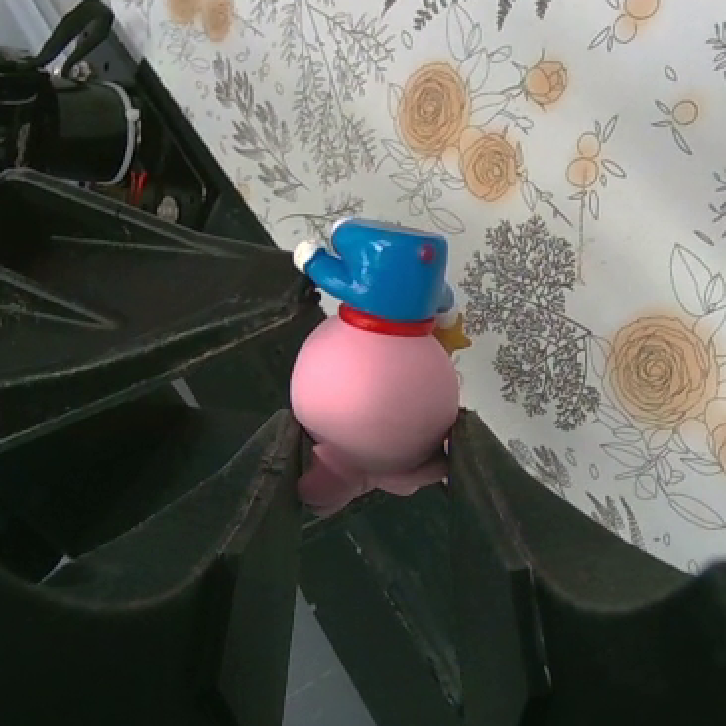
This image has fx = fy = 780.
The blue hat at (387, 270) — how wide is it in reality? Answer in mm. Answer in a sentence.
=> The real width of the blue hat at (387, 270) is roughly 15 mm.
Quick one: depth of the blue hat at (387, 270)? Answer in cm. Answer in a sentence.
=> The estimated depth of the blue hat at (387, 270) from the camera is 13 cm.
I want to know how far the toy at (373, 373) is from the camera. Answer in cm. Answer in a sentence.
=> Seen from the camera, the toy at (373, 373) lies at a depth of 13 cm.
